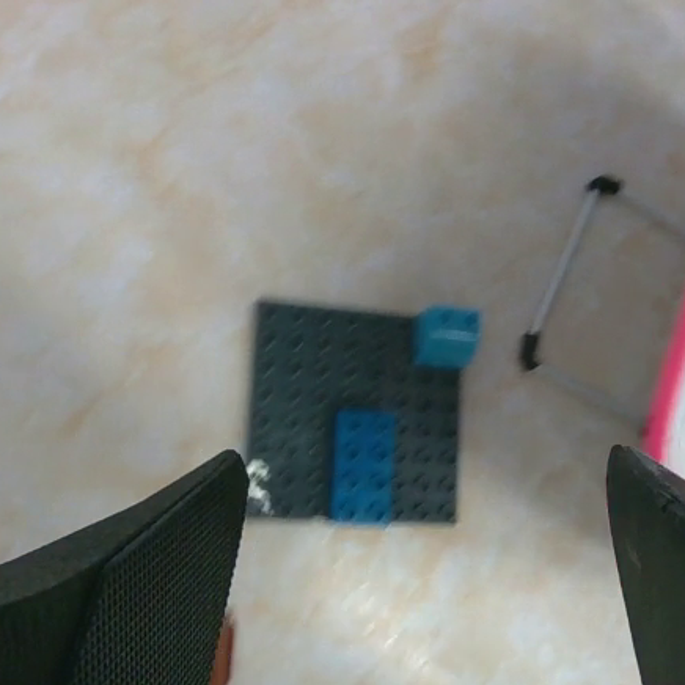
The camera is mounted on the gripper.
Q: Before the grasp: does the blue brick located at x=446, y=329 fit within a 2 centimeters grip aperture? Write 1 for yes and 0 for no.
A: 0
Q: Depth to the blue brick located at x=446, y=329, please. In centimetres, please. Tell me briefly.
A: About 39.4 centimeters from the camera.
